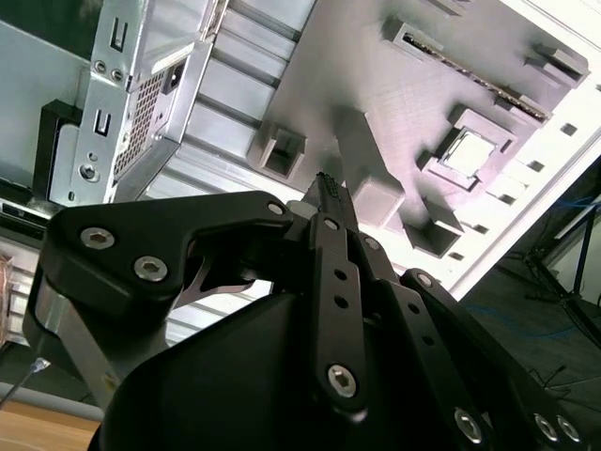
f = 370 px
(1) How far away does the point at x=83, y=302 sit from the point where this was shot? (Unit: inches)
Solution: 2.9 in
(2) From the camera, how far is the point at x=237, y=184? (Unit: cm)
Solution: 36.7 cm
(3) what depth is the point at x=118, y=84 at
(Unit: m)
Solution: 0.149 m
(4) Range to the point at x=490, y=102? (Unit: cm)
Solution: 31.3 cm
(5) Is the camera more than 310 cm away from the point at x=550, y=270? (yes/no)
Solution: no
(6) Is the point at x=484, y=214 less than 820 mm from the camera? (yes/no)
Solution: yes
